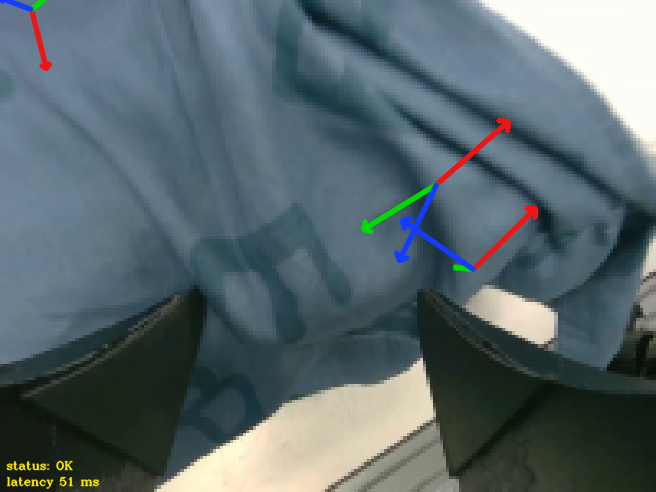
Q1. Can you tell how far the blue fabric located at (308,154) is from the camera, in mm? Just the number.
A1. 145

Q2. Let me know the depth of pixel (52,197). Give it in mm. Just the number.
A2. 129

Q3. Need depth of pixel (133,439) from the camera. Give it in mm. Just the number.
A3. 96

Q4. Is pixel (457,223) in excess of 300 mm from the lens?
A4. no

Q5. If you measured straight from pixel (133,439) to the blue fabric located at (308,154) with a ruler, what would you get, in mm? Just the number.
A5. 102

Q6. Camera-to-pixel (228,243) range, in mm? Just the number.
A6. 142

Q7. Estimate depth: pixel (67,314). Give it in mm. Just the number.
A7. 135

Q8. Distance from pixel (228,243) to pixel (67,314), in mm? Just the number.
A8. 59

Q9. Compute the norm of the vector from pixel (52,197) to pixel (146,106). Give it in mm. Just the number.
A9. 42

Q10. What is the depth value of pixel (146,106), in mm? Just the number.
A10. 131

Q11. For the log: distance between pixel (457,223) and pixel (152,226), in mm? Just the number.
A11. 111

